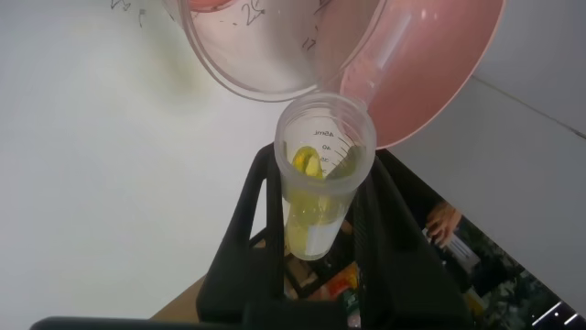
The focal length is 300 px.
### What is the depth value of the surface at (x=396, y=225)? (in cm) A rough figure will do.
8

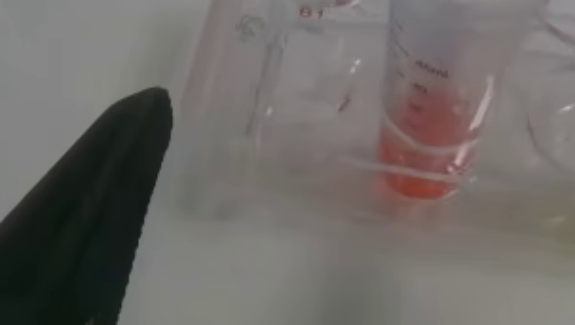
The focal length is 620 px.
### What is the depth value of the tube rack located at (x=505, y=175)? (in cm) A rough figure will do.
21

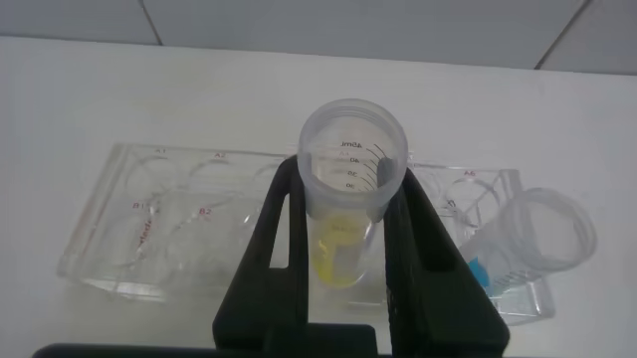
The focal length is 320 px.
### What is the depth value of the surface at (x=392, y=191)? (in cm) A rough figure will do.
10

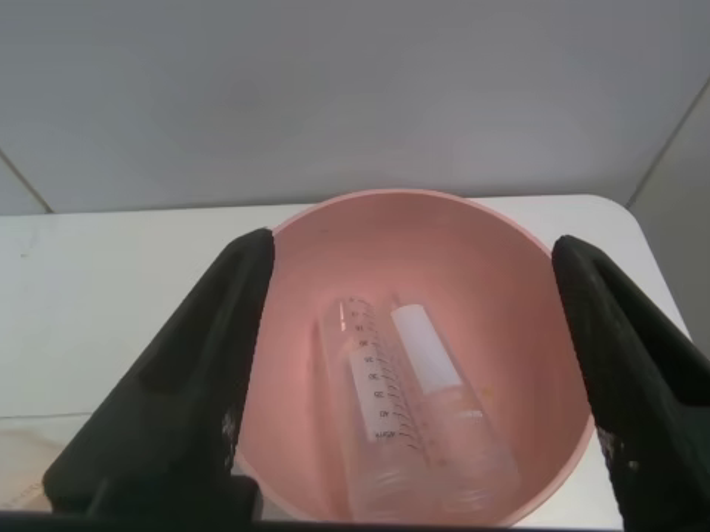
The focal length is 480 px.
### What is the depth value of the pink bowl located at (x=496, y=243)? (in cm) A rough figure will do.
22

